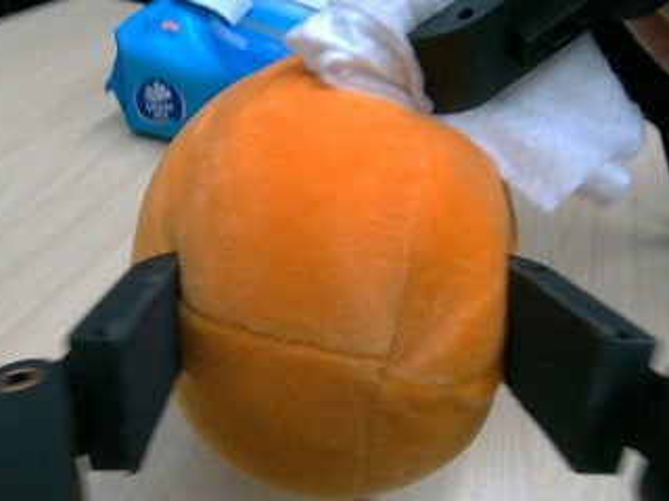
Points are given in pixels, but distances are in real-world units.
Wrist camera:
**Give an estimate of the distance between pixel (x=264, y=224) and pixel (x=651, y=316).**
9.1 in

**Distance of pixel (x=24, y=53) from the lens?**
14.8 in

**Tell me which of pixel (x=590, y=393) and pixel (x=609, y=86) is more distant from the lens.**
pixel (x=609, y=86)

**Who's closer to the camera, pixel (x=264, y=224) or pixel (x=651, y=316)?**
pixel (x=264, y=224)

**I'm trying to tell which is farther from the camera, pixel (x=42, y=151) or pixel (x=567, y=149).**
pixel (x=42, y=151)

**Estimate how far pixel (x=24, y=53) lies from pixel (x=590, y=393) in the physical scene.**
18.9 in

